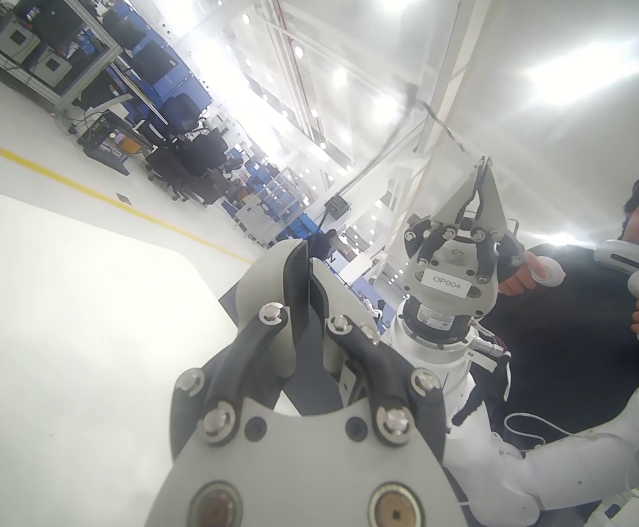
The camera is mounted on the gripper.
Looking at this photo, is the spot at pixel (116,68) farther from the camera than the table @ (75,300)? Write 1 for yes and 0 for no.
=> 1
